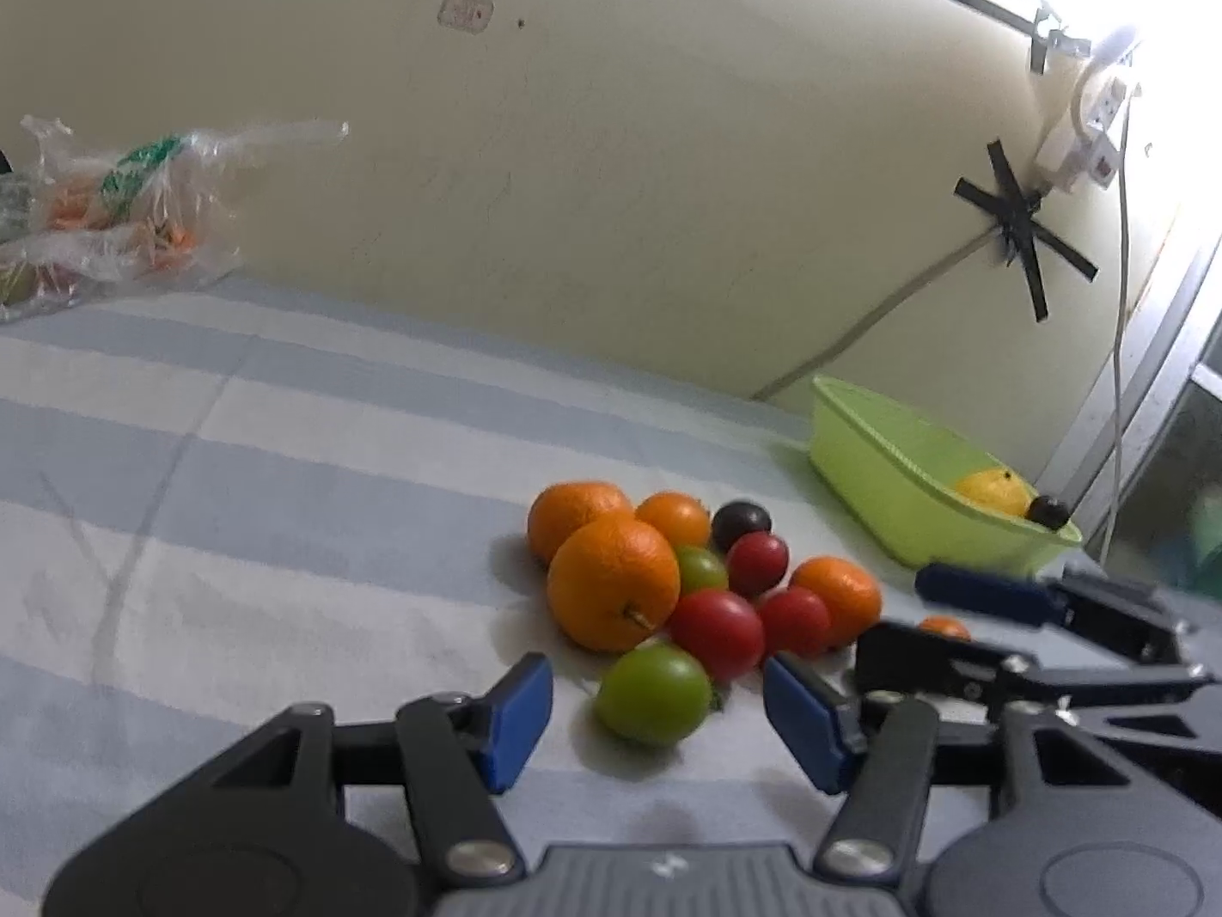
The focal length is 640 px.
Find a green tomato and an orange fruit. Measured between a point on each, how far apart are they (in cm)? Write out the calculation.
Green tomato: pixel (655, 693), depth ~ 16.3 cm
Orange fruit: pixel (612, 577), depth ~ 18.1 cm
Difference across the image ~ 3.1 cm
Depth difference = 18.1 - 16.3 = 1.8 cm
Distance = sqrt(difference across the image**2 + depth difference**2) = sqrt(3.1**2 + 1.8**2) = 3.6 cm
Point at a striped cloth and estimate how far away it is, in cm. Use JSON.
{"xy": [240, 499], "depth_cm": 18.5}
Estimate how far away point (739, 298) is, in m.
0.48
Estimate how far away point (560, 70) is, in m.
0.35
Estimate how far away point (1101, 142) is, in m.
0.38
